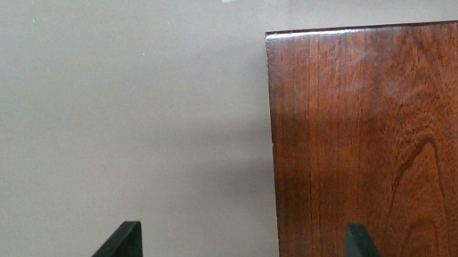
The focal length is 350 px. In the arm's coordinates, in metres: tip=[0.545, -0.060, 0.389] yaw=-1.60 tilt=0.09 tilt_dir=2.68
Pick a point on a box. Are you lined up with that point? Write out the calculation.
Box: at (396, 160)
Going straight down, the gripper lands at: (268, 97)
Gap right in the image ≈ 0.136 m
Gap up in the image ≈ -0.034 m
Image right, in the arm's axes = (cos(yaw), sin(yaw)) = (cos(-1.60), sin(-1.60)) = (-0.029, -1.000)
Image up, in the arm's axes = (-sin(yaw), cos(yaw)) = (1.000, -0.029)
Move = gap right × image right + gap up × image up = 0.136 × (-0.029, -1.000) + (-0.034) × (1.000, -0.029) = (-0.038, -0.135) m
Target = tip + move = (0.545, -0.060) + (-0.038, -0.135) = (0.507, -0.195) m
Length of the move = √((-0.038)² + (-0.135)²) = 0.140 m
Lined up (within 0.02 m)? 0.140 ≥ 0.02, so no
